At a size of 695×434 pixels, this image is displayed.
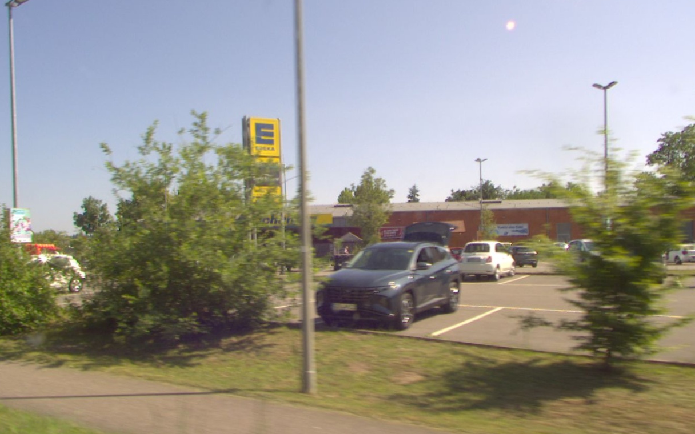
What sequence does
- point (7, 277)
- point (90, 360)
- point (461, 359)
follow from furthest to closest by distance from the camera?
point (7, 277) > point (90, 360) > point (461, 359)

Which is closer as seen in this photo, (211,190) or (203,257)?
(203,257)

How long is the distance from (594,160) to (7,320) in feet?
40.4

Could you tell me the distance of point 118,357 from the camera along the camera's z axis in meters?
9.36

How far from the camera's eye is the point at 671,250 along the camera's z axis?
267 inches

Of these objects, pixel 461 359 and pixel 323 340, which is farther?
pixel 323 340

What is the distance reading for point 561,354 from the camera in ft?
27.3

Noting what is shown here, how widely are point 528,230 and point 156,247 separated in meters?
56.6

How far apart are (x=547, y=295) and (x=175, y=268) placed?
36.3 feet

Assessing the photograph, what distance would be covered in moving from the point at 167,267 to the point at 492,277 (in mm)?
15027

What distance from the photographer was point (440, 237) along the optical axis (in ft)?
45.1

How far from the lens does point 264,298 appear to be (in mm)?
11076

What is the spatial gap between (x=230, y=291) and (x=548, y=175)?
6206 millimetres

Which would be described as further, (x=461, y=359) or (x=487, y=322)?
(x=487, y=322)

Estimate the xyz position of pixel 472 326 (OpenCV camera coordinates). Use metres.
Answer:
(2.49, 2.11, 11.18)

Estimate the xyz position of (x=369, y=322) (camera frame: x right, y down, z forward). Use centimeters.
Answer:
(44, 207, 1132)

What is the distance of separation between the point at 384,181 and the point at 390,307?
49.7 ft

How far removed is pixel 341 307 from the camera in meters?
10.6

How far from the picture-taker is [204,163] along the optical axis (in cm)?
1087

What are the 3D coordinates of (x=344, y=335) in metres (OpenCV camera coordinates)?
(-0.06, 2.07, 10.08)

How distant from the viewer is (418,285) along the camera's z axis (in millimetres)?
11341

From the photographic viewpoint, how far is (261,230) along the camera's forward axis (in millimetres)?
10718

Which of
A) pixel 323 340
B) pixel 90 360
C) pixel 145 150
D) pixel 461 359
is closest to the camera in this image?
pixel 461 359
